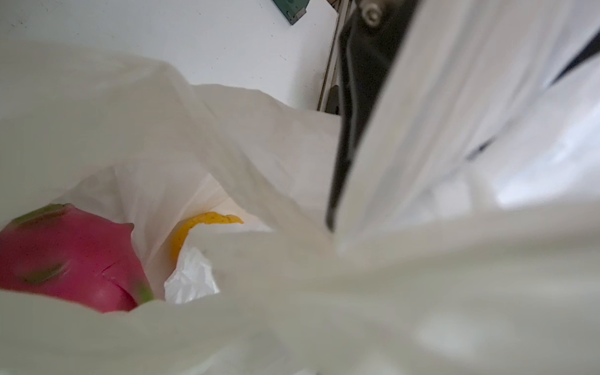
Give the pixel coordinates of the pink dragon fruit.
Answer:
(59, 254)

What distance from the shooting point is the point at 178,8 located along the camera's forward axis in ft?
1.266

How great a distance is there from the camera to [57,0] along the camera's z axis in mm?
315

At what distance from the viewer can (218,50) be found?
1.331ft

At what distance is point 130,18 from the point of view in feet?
1.149
